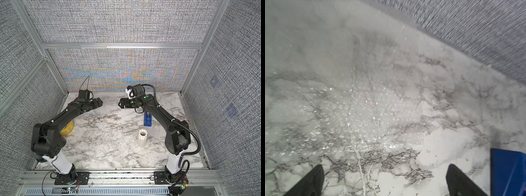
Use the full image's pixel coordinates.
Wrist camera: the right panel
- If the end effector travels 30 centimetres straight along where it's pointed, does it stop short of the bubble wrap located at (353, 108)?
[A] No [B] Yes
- A
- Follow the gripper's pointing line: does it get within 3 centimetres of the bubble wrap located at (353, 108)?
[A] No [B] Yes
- A
